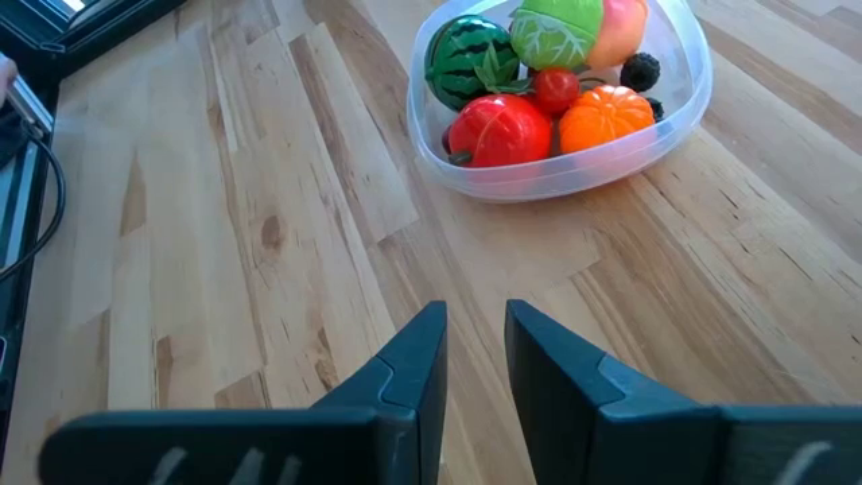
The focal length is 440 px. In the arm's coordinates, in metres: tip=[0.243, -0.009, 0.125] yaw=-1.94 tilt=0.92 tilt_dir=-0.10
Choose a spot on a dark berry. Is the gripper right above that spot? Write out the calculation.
Dark berry: pixel (641, 68)
Where the gripper would land: (550, 408)
Offset right in the picture ~ 0.085 m
Offset up in the picture ~ 0.198 m
Picture right, in the arm's axes = (cos(yaw), sin(yaw)) = (cos(-1.94), sin(-1.94)) = (-0.361, -0.933)
Picture up, in the arm's axes = (-sin(yaw), cos(yaw)) = (0.933, -0.361)
Move = offset right * picture right + offset up * picture up = 0.085 * (-0.361, -0.933) + 0.198 * (0.933, -0.361) = (0.154, -0.151) m
Target = tip + move = (0.243, -0.009) + (0.154, -0.151) = (0.397, -0.160) m
Length of the move = sqrt(0.154**2 + (-0.151)**2) = 0.216 m
Lined up (within 0.02 m)? 0.216 >= 0.02, so no
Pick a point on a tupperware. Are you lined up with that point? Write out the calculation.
Tupperware: pixel (567, 174)
Where the gripper would land: (550, 408)
Offset right in the picture ~ 0.029 m
Offset up in the picture ~ 0.122 m
Picture right, in the arm's axes = (cos(yaw), sin(yaw)) = (cos(-1.94), sin(-1.94)) = (-0.361, -0.933)
Picture up, in the arm's axes = (-sin(yaw), cos(yaw)) = (0.933, -0.361)
Move = offset right * picture right + offset up * picture up = 0.029 * (-0.361, -0.933) + 0.122 * (0.933, -0.361) = (0.103, -0.071) m
Target = tip + move = (0.243, -0.009) + (0.103, -0.071) = (0.346, -0.080) m
Length of the move = sqrt(0.103**2 + (-0.071)**2) = 0.125 m
Lined up (within 0.02 m)? 0.125 >= 0.02, so no
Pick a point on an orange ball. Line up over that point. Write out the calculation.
Orange ball: pixel (609, 113)
Where the gripper would land: (550, 408)
Offset right in the picture ~ 0.058 m
Offset up in the picture ~ 0.155 m
Picture right, in the arm's axes = (cos(yaw), sin(yaw)) = (cos(-1.94), sin(-1.94)) = (-0.361, -0.933)
Picture up, in the arm's axes = (-sin(yaw), cos(yaw)) = (0.933, -0.361)
Move = offset right * picture right + offset up * picture up = 0.058 * (-0.361, -0.933) + 0.155 * (0.933, -0.361) = (0.124, -0.110) m
Target = tip + move = (0.243, -0.009) + (0.124, -0.110) = (0.367, -0.119) m
Length of the move = sqrt(0.124**2 + (-0.110)**2) = 0.166 m
Lined up before moving (within 0.02 m)? 0.166 >= 0.02, so no
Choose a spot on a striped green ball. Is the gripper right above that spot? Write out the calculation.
Striped green ball: pixel (462, 41)
Where the gripper would land: (550, 408)
Offset right in the picture ~ -0.020 m
Offset up in the picture ~ 0.216 m
Picture right, in the arm's axes = (cos(yaw), sin(yaw)) = (cos(-1.94), sin(-1.94)) = (-0.361, -0.933)
Picture up, in the arm's axes = (-sin(yaw), cos(yaw)) = (0.933, -0.361)
Move = offset right * picture right + offset up * picture up = -0.020 * (-0.361, -0.933) + 0.216 * (0.933, -0.361) = (0.209, -0.059) m
Target = tip + move = (0.243, -0.009) + (0.209, -0.059) = (0.452, -0.068) m
Length of the move = sqrt(0.209**2 + (-0.059)**2) = 0.217 m
Lined up (within 0.02 m)? 0.217 >= 0.02, so no
